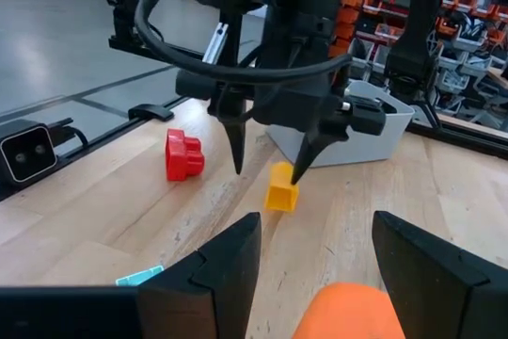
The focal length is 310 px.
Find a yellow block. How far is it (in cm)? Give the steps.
Pixel: (283, 192)
Edge pixels: (269, 184), (298, 190)
Apparent size = √((298 - 269)² + (190 - 184)²) = 30 px
Actual size ≈ 3.2 cm
Distance = focal length · actual size / apparent size = 310 · 3.2 / 30 = 33.1 cm
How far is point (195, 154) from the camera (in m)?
0.337
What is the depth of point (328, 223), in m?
0.326
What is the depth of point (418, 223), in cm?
35.5
